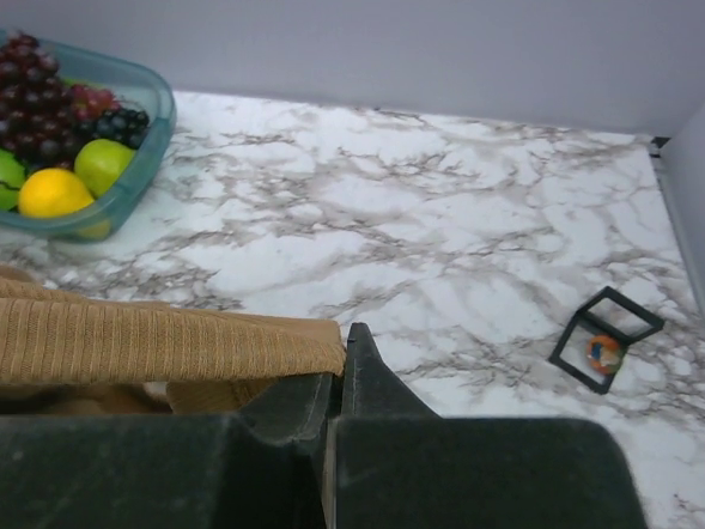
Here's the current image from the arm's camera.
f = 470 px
- Depth to the clothing at pixel x=135, y=335, please. Use mm. No need to be exact.
- 93 millimetres
- I'm trying to tell which is farther from the camera, the brooch at pixel x=601, y=353 or the table at pixel x=457, y=199.
- the table
- distance from camera to pixel x=605, y=162, in mm? No need to be exact.
- 677 millimetres
- Need depth of pixel x=313, y=26 from the camera. Use mm. No need to be exact.
- 592 millimetres
- Not the pixel distance, the real one: how far is the clothing at pixel x=135, y=335 from the table at pixel x=457, y=199, in mm? No need to be exact.
- 572 millimetres
- camera distance: pixel x=85, y=255 less than pixel x=174, y=62?
- yes
- Is it the case that pixel x=213, y=113 is closer to the camera than pixel x=702, y=317?
- no
- For this image, determine the depth of pixel x=427, y=241. Use mm. No need to be exact.
- 591 millimetres
